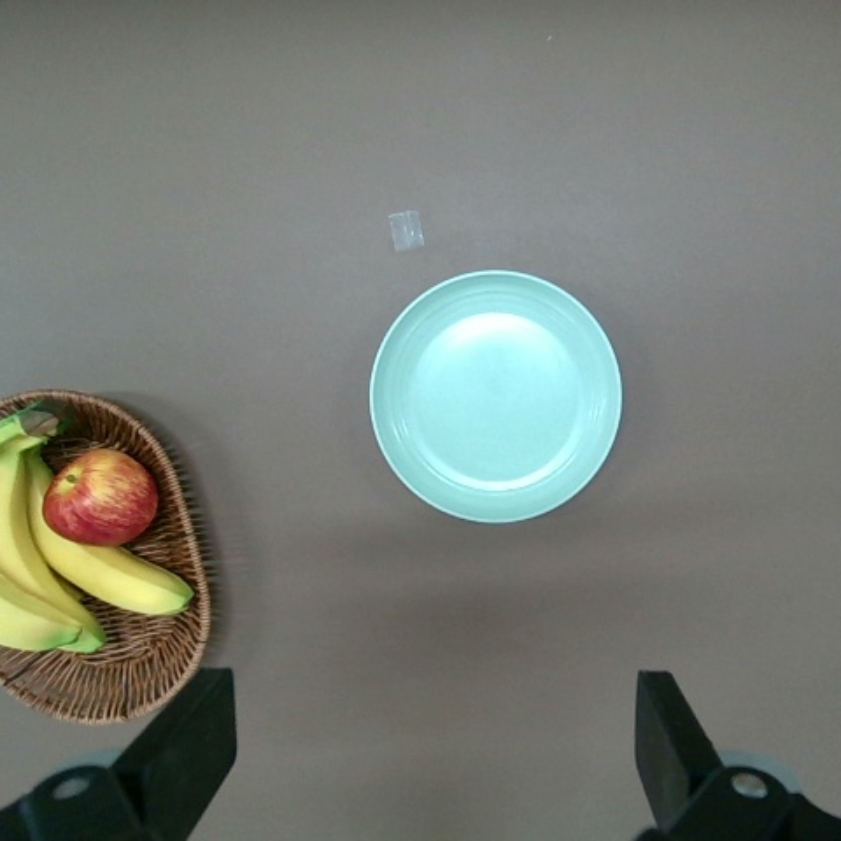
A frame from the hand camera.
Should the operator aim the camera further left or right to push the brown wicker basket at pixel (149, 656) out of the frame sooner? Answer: right
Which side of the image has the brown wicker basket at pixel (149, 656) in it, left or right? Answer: left
